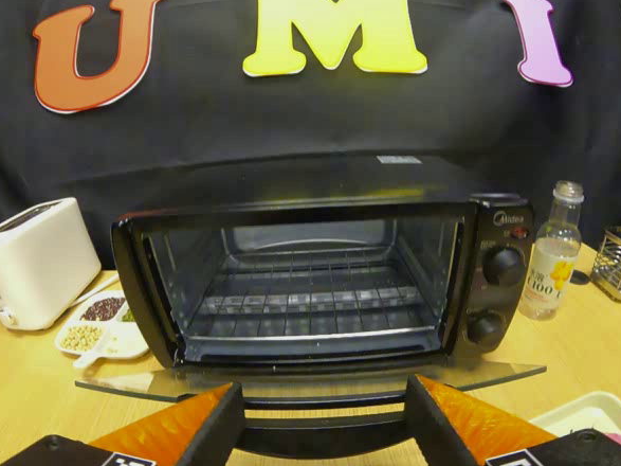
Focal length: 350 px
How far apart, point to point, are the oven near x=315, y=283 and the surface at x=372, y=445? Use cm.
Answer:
26.5 centimetres.
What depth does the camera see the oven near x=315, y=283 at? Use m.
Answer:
0.384 metres.
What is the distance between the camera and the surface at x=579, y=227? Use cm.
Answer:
64.7 centimetres.
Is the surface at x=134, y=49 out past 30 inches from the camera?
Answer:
No.
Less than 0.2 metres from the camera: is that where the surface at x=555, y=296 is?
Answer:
No.
